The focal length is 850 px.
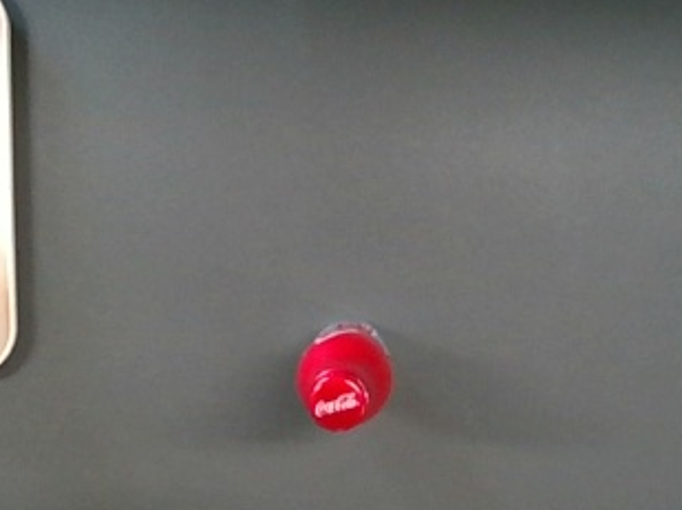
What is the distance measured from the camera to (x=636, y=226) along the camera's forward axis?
56.0 centimetres

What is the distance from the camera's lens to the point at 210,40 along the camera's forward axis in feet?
1.872

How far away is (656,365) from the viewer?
559mm

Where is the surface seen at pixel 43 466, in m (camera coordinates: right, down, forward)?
(-0.202, 0.144, 0.571)

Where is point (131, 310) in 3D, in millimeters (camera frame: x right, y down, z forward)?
(-140, 37, 570)

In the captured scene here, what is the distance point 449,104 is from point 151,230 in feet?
0.702

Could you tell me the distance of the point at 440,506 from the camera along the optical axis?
1.843ft

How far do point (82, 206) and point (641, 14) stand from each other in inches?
15.34

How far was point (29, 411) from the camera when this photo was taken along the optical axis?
57.2 centimetres

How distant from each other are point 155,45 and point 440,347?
275 mm

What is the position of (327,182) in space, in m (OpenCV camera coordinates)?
(-0.009, -0.048, 0.567)

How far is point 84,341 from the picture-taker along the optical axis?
571 mm

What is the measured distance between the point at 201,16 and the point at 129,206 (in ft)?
0.440

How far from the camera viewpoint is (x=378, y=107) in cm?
56.6

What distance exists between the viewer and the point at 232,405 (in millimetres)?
567

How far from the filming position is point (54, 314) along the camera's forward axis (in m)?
0.572

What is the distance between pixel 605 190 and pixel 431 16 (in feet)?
0.532
